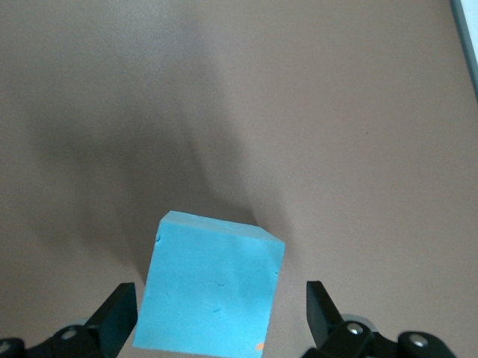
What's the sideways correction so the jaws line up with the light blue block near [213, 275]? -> Left: 0.2 cm
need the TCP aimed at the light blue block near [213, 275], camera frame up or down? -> Up
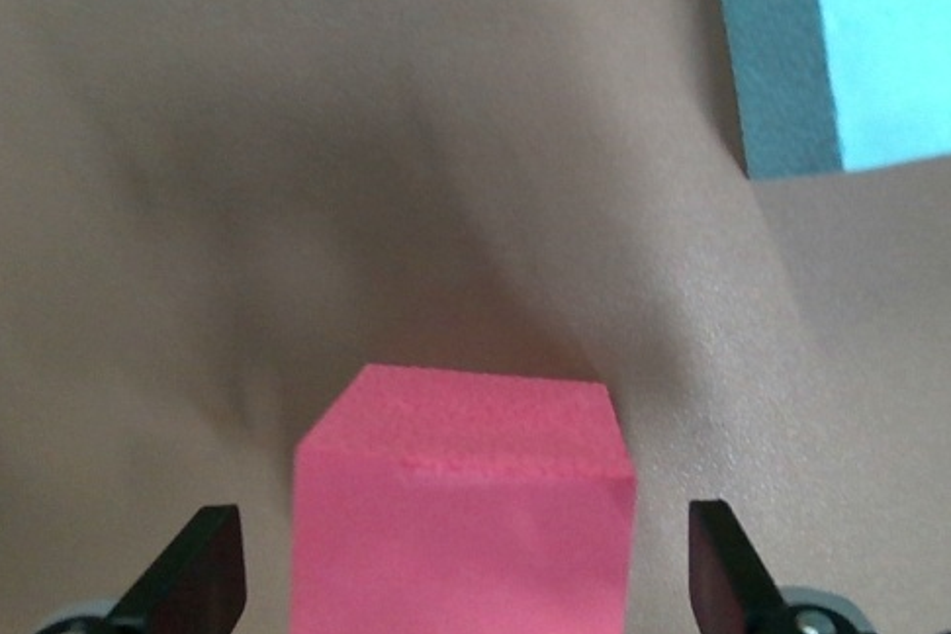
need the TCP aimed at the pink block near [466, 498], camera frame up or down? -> Up
